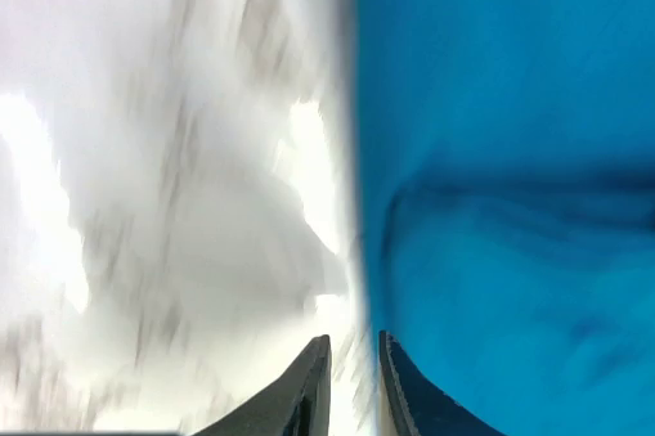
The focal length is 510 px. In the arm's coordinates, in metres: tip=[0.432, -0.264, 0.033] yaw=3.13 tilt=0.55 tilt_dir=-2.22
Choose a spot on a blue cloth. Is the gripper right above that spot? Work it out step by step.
Blue cloth: pixel (560, 127)
Going straight down, the gripper lands at: (333, 319)
Error right in the image ≈ 0.076 m
Error up in the image ≈ 0.057 m
Image right, in the arm's axes = (cos(yaw), sin(yaw)) = (cos(3.13), sin(3.13)) = (-1.000, 0.012)
Image up, in the arm's axes = (-sin(yaw), cos(yaw)) = (-0.012, -1.000)
Move = error right · image right + error up · image up = 0.076 · (-1.000, 0.012) + 0.057 · (-0.012, -1.000) = (-0.077, -0.056) m
New position = tip + move = (0.432, -0.264) + (-0.077, -0.056) = (0.355, -0.320) m
Length of the move = √((-0.077)² + (-0.056)²) = 0.095 m
Lined up (within 0.02 m)? 0.095 ≥ 0.02, so no
